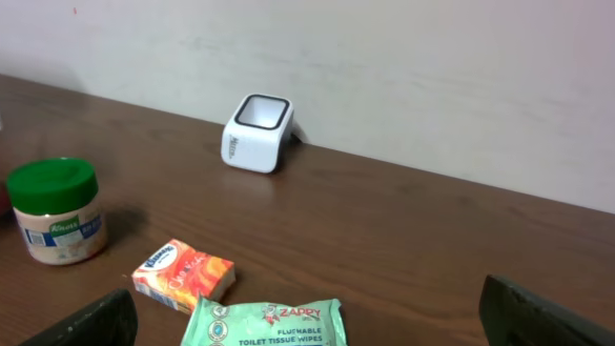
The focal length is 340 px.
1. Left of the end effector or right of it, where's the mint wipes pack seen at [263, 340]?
Left
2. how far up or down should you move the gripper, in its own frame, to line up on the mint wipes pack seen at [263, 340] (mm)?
Down 127 millimeters
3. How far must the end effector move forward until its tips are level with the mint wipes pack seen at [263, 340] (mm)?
103 millimeters
